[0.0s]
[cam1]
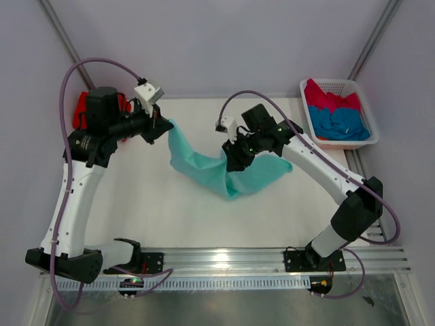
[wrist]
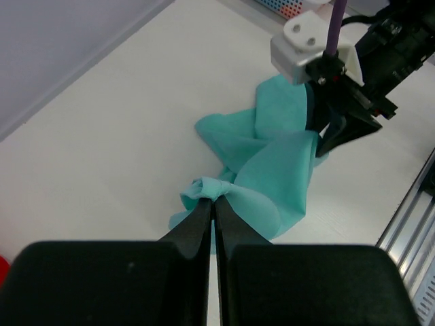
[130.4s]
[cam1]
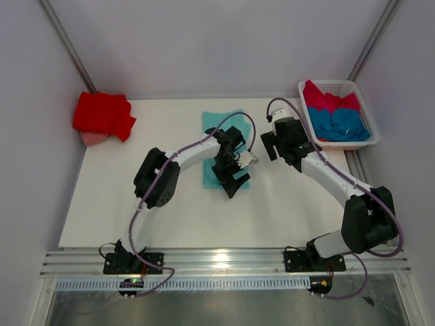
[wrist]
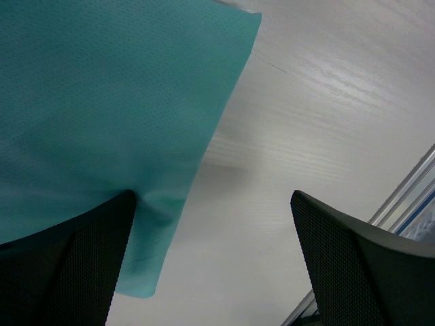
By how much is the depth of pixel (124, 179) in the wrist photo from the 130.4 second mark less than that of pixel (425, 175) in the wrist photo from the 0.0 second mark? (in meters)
0.417 m
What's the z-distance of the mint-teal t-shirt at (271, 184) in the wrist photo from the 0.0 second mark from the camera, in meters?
0.324 m
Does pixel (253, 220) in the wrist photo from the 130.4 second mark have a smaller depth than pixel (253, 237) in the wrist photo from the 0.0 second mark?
No
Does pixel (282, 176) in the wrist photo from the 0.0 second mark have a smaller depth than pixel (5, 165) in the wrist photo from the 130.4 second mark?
No
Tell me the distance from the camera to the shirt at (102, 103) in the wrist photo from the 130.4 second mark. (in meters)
0.105 m
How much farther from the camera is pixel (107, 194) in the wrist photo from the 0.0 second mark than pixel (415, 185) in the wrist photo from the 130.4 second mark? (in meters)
0.240 m
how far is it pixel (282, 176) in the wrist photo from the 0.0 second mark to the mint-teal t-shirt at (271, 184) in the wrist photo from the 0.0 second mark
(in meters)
0.015 m
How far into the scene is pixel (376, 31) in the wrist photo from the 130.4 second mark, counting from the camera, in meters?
0.147 m
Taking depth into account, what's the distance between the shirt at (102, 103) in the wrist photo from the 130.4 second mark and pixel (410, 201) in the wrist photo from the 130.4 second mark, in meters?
0.320 m
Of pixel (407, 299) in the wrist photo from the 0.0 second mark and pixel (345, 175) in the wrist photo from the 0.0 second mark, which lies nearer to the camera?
Pixel (407, 299) in the wrist photo from the 0.0 second mark
